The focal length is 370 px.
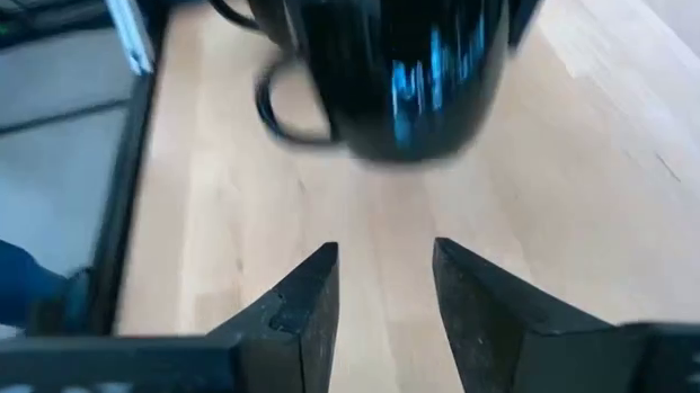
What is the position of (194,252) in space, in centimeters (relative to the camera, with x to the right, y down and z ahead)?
(-11.9, 4.3, 27.9)

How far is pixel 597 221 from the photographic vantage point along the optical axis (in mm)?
240

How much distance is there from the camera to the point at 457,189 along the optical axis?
26.9cm

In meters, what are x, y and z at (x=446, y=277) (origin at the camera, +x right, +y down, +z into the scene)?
(0.024, 0.020, 0.092)

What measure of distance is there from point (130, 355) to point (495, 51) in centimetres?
16.2

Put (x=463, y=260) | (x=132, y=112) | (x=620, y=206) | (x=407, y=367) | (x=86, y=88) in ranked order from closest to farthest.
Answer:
1. (x=463, y=260)
2. (x=407, y=367)
3. (x=620, y=206)
4. (x=132, y=112)
5. (x=86, y=88)

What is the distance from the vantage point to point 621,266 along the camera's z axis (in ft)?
0.732

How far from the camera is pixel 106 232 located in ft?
0.980

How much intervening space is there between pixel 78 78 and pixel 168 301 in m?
0.328

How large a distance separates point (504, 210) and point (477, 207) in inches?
0.71

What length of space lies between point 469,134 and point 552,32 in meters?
0.240

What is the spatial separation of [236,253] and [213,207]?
0.050 meters

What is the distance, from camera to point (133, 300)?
0.267m

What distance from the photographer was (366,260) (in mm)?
252

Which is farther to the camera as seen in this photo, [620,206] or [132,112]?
[132,112]

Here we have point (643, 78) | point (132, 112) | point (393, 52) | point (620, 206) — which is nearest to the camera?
point (393, 52)

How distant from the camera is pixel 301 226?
27.4cm

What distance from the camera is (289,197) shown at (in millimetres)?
290

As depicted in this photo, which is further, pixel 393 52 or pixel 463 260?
pixel 393 52

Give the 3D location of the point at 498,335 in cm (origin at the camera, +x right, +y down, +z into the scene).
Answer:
(2.8, 2.6, 6.8)

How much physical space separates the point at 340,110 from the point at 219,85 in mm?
262

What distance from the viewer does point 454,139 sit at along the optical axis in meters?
0.171

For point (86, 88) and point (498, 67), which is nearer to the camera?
point (498, 67)
